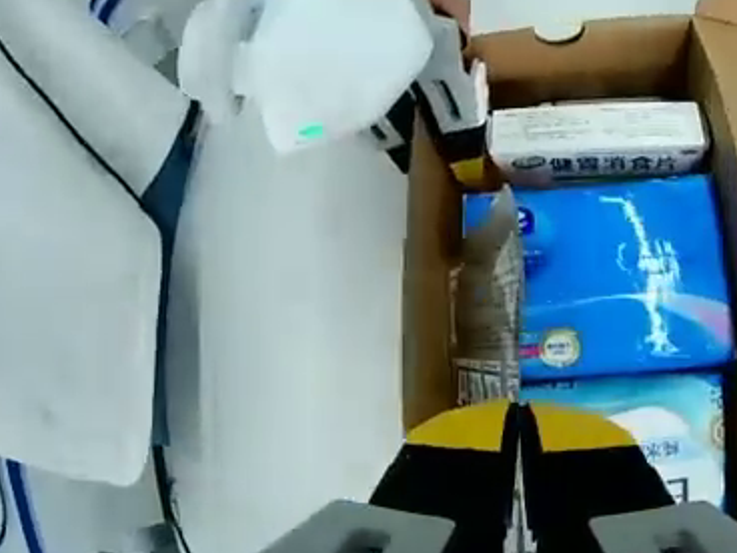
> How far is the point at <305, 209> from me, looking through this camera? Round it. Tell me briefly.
0.40 metres from the camera.
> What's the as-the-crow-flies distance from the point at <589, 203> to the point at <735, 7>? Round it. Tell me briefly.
Best guess: 0.12 metres.
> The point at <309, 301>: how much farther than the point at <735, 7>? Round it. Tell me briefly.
0.27 metres farther.
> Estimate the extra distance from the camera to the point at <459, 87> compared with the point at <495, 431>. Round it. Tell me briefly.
Just about 0.09 metres.
